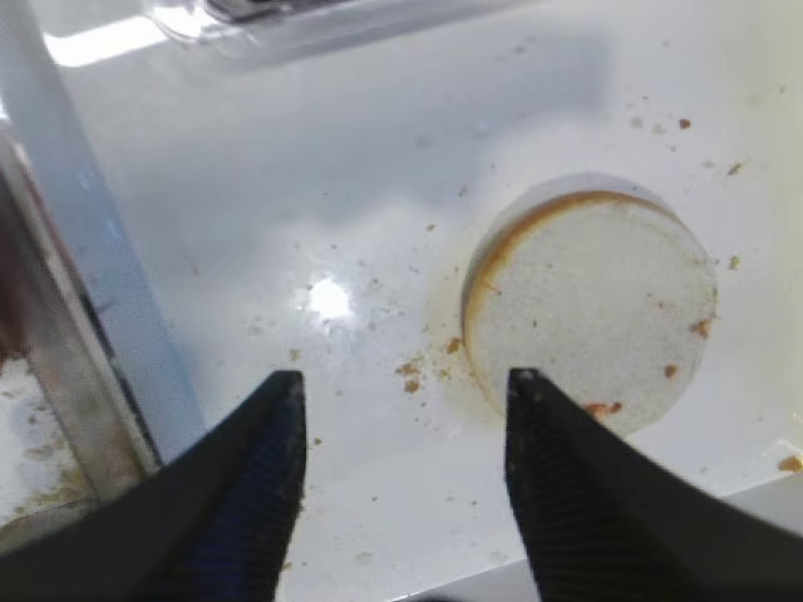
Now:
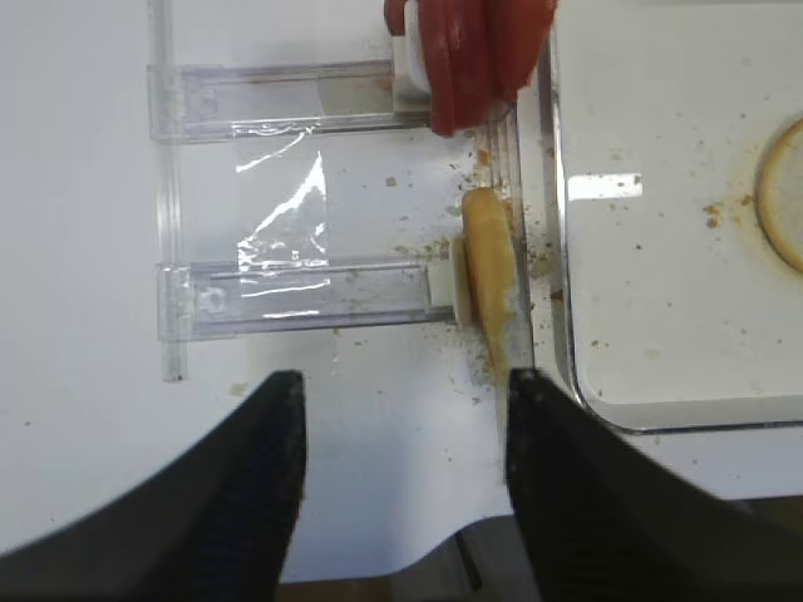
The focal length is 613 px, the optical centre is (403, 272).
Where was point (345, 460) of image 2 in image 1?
out of view
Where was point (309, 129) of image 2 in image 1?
out of view
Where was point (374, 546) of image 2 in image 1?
out of view
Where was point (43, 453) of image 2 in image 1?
out of view
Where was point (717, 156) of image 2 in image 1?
[402, 295]
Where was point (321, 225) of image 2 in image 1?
out of view
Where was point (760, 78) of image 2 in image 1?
[450, 163]
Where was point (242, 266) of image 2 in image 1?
out of view
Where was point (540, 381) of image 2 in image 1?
on the gripper
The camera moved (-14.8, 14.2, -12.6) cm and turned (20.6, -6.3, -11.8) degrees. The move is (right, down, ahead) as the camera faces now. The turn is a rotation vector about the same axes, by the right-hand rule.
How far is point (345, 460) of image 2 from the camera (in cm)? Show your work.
Match in image 1: out of view, so can't triangulate
Depth ≈ 31.0 cm
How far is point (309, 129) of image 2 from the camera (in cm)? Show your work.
Match in image 1: out of view, so can't triangulate
Depth ≈ 31.9 cm
